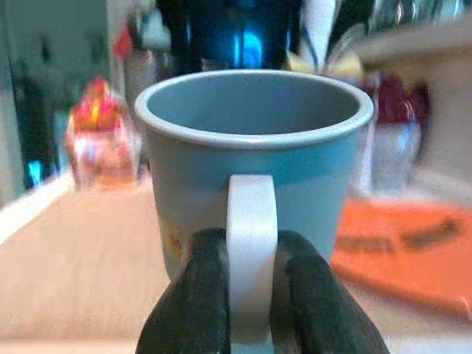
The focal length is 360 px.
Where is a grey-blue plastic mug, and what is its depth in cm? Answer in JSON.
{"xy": [252, 147], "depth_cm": 9.7}
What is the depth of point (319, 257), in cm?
7.6
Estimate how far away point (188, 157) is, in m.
0.10
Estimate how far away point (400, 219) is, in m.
0.39
